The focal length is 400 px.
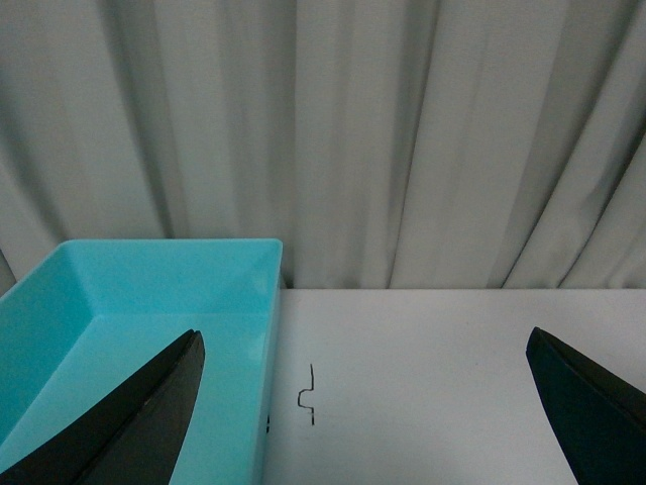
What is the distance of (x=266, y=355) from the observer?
0.319 metres

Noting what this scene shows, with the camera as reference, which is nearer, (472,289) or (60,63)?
(60,63)

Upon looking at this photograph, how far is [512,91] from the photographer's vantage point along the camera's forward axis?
38.7 centimetres

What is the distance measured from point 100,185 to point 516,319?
0.509 meters

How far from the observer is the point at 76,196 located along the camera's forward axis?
45.4 cm

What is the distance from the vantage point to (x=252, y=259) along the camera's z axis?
1.479ft

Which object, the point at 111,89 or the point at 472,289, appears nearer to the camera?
the point at 111,89

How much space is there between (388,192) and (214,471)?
31.8cm

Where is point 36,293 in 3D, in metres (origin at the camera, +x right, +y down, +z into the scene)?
(-0.286, 0.045, 0.399)

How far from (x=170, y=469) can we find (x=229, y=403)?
12.65 inches

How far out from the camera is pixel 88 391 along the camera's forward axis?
39.7cm

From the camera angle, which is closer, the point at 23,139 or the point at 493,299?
the point at 23,139

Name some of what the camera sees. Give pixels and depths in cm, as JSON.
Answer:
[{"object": "turquoise bin", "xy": [122, 293], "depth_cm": 47.2}]

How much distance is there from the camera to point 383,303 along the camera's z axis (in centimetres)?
51.6

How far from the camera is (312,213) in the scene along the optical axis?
460 millimetres

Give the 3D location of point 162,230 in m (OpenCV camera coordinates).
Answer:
(-0.187, -0.020, 0.469)

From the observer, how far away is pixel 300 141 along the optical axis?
16.03 inches

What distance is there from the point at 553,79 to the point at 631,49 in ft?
0.207
